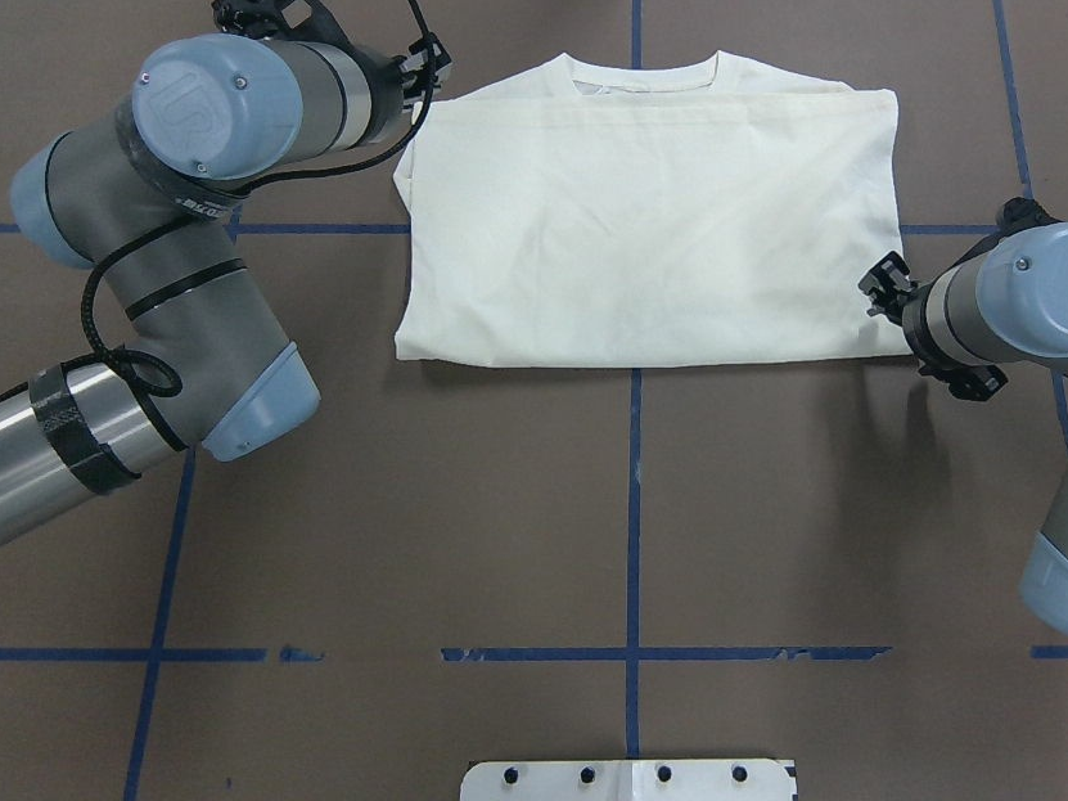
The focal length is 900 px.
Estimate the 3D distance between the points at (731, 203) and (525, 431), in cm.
30.4
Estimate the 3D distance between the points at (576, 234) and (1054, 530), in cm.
50.8
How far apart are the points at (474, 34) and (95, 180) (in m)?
0.536
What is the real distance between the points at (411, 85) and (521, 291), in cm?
22.9
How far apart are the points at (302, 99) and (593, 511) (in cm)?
42.8
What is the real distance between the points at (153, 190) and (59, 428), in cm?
14.5
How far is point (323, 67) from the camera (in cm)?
56.4
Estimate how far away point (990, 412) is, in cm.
83.7
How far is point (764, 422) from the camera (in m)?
0.830
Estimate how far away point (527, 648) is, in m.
0.760
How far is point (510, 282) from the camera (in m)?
0.850
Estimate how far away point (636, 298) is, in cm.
85.6
